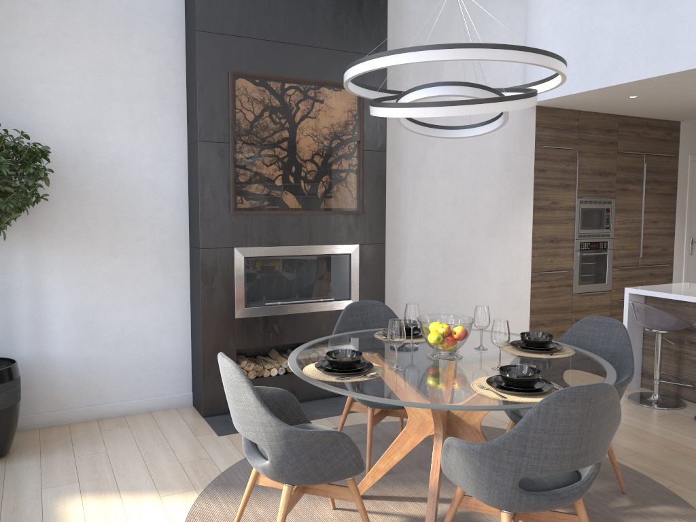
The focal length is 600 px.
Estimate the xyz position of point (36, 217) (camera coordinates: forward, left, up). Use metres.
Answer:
(3.98, 2.06, 0.29)

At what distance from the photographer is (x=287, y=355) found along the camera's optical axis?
15.6 feet

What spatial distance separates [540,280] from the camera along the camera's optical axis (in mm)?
6120

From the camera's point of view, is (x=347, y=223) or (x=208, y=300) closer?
(x=208, y=300)

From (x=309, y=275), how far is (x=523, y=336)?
197cm

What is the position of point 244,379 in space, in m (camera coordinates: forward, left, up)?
(2.29, 0.39, -0.45)

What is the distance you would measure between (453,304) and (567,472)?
3.36 metres

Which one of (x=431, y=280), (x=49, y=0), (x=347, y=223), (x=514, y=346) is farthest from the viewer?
(x=431, y=280)

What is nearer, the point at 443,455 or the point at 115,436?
the point at 443,455

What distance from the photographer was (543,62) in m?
2.38

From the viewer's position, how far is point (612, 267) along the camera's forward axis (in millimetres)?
6613

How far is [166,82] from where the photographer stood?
429 cm

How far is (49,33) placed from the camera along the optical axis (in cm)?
393

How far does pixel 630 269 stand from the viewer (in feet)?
22.1

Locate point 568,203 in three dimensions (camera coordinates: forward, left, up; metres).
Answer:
(6.22, -2.28, 0.59)

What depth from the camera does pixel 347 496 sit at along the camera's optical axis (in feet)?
8.36

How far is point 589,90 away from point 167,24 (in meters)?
3.48

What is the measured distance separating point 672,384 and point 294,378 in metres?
3.00

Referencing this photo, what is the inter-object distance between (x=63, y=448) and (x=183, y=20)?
9.84 feet

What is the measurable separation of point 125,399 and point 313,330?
4.74 feet

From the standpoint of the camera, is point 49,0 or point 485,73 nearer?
point 49,0

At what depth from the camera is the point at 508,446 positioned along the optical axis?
205 centimetres

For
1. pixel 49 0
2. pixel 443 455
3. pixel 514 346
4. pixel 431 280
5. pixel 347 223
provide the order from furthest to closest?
pixel 431 280 > pixel 347 223 > pixel 49 0 > pixel 514 346 > pixel 443 455
